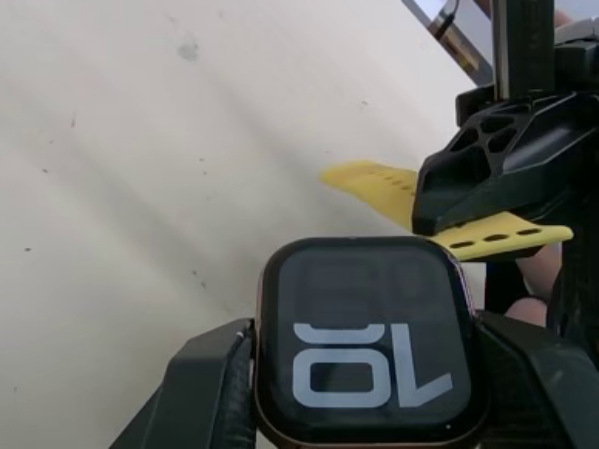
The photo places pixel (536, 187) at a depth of 13.8 cm.
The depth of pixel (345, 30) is 45.0 cm.
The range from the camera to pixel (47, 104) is 20.4 cm.
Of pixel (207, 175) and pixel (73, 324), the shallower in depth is pixel (73, 324).
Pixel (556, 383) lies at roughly 7.0 cm from the camera.
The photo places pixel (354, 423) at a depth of 8.0 cm.
